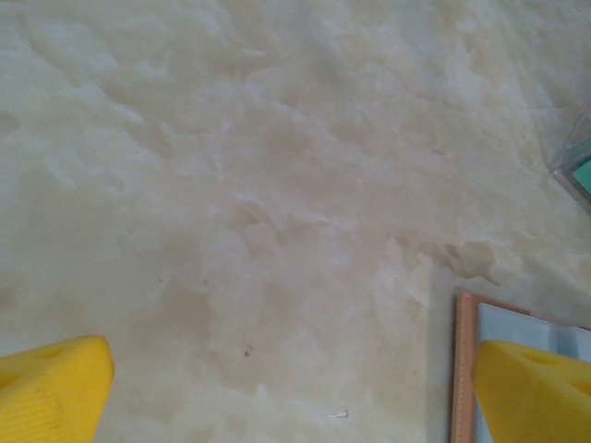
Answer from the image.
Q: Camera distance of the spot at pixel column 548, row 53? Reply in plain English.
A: It's about 33.0cm away.
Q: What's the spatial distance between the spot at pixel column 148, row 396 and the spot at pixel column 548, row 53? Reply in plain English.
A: Estimated: 41.7cm.
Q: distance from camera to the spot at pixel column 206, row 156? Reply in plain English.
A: 19.5cm or so.
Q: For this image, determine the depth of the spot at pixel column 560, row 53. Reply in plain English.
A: Approximately 33.5cm.
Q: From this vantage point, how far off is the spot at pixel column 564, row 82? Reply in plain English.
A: Roughly 32.4cm from the viewpoint.
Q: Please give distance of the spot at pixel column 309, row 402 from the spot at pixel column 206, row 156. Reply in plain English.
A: It's about 13.6cm.
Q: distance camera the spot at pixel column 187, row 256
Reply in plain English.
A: About 17.7cm from the camera.
